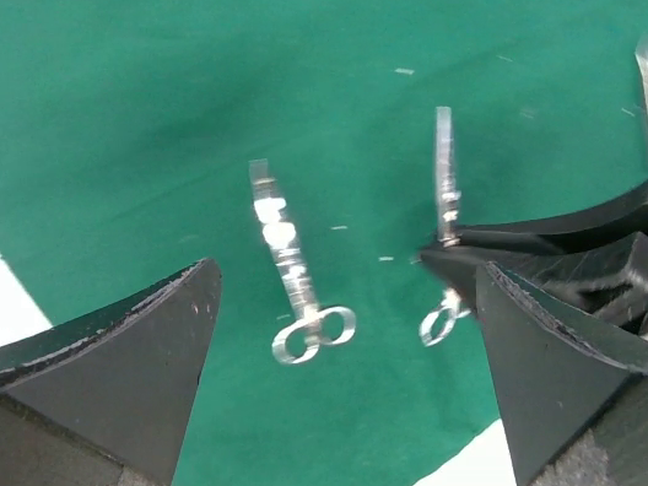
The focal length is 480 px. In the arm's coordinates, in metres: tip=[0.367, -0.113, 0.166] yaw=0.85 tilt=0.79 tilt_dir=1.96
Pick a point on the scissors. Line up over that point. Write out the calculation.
Scissors: pixel (279, 233)
Where the gripper would land: (256, 198)
Gap right in the image: about 0.013 m
Gap up in the image: about -0.023 m
Image right, in the arm's axes = (cos(yaw), sin(yaw)) = (cos(0.85), sin(0.85)) = (0.660, 0.751)
Image up, in the arm's axes = (-sin(yaw), cos(yaw)) = (-0.751, 0.660)
Move = gap right * image right + gap up * image up = 0.013 * (0.660, 0.751) + (-0.023) * (-0.751, 0.660) = (0.026, -0.005) m
Target = tip + move = (0.367, -0.113) + (0.026, -0.005) = (0.393, -0.118) m
Distance to move = sqrt(0.026^2 + (-0.005)^2) = 0.026 m
Lined up to begin with (within 0.02 m)? 0.026 >= 0.02, so no
